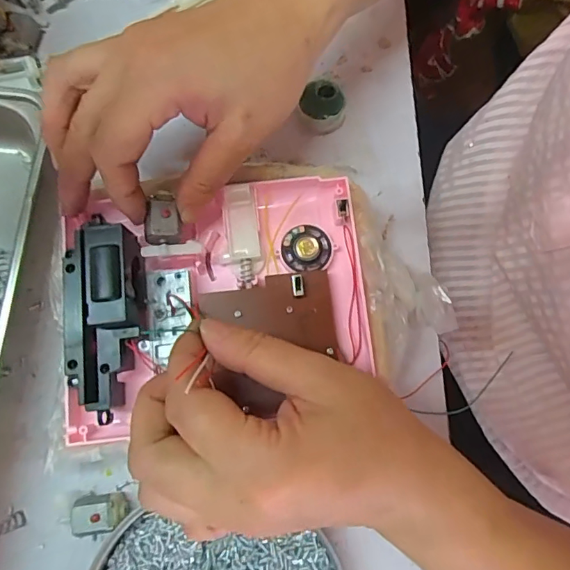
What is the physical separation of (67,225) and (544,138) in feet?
0.846

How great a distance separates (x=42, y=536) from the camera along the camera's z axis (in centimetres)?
26.5

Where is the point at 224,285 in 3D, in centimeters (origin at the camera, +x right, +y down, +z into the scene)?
(-3.5, 0.0, 27.1)

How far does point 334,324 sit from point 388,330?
3.0 centimetres

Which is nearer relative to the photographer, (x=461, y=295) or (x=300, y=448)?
(x=300, y=448)

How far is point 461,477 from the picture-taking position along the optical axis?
20.2 centimetres

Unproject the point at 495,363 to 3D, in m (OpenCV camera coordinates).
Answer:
(0.150, 0.056, 0.331)

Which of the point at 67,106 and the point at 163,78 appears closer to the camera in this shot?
the point at 163,78

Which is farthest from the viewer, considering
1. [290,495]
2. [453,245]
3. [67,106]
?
[453,245]

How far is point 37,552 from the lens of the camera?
264 millimetres

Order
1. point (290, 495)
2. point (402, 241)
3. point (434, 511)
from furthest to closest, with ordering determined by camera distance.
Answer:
1. point (402, 241)
2. point (434, 511)
3. point (290, 495)

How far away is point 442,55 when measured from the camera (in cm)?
69.6

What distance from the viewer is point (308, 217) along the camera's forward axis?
279mm

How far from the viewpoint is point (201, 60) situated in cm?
19.5

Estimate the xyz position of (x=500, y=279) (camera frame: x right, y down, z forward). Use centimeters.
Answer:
(14.3, -0.3, 30.8)

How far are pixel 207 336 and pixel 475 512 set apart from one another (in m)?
0.135

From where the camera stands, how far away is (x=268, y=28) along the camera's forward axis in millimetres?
203

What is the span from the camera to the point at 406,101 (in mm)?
324

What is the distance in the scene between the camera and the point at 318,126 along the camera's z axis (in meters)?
0.318

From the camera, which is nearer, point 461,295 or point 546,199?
point 546,199

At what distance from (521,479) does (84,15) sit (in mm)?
464
